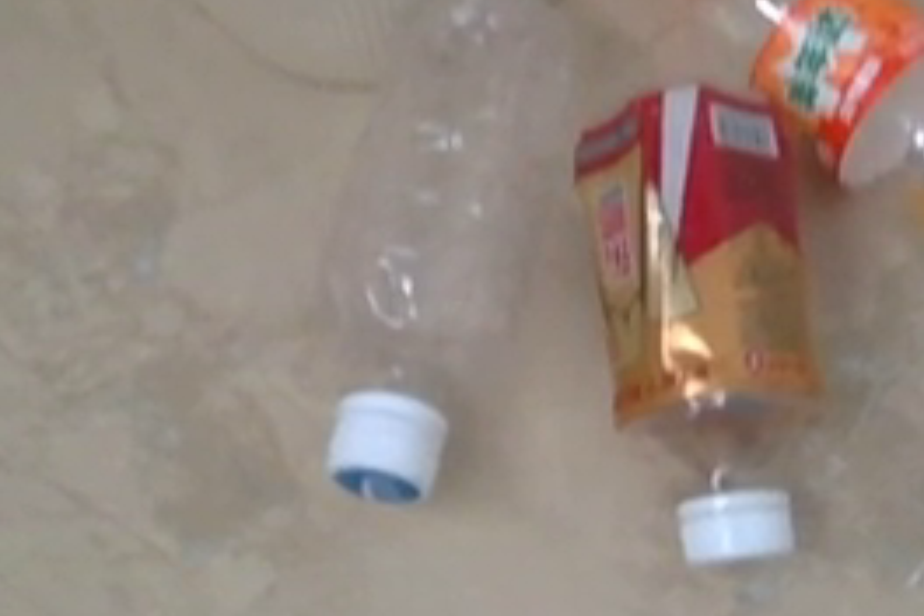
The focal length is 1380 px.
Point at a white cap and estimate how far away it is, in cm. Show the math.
Location: (386, 446)
Opposite edges: (335, 434), (440, 460)
Size in the image = sqrt((440 - 335)^2 + (460 - 434)^2) = 108 px
Actual size ≈ 2.9 cm
Distance from the camera = focal length * actual size / size in the image = 1380 * 2.9 / 108 = 37.1 cm
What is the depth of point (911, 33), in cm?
41.7
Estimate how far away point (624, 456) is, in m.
0.406
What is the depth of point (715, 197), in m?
0.381
